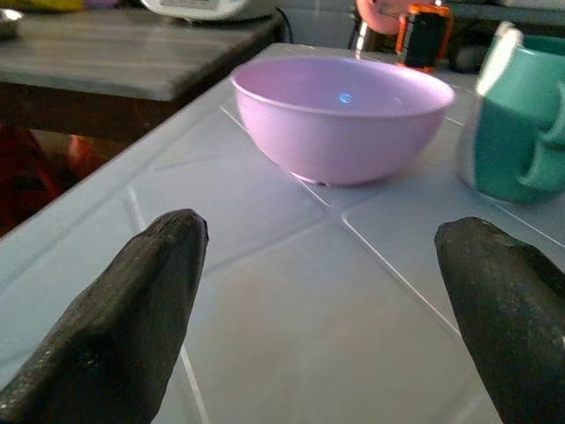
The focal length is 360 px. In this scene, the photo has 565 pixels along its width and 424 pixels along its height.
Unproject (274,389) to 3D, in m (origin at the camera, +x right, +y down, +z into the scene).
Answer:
(-0.003, 0.063, 0.122)

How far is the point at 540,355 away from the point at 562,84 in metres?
0.193

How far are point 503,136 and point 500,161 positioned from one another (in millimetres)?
16

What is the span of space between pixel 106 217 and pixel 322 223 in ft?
0.406

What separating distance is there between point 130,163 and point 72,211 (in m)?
0.064

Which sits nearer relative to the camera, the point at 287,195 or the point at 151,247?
the point at 151,247

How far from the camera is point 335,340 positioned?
141 millimetres

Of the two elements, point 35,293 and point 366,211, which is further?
point 366,211

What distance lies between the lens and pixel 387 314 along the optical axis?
0.153 m

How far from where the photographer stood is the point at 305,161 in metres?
0.226

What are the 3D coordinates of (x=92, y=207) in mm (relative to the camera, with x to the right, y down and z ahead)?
(-113, 0, 210)

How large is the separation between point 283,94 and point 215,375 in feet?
0.683

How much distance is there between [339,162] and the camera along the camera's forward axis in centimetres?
21.5

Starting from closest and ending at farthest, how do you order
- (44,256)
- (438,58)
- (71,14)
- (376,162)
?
(44,256), (376,162), (438,58), (71,14)

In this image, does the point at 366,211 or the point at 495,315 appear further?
the point at 366,211

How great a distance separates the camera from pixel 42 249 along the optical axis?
0.177 m

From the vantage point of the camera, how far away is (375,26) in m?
0.587

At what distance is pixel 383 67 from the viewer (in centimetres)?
29.5

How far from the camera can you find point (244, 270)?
17.1 centimetres

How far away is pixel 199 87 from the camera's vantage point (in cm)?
48.4

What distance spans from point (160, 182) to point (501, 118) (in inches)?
8.79

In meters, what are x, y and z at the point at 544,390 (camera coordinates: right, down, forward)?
(0.045, 0.032, 0.061)

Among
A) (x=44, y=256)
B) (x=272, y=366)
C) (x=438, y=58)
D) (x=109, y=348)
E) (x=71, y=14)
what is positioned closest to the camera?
(x=109, y=348)
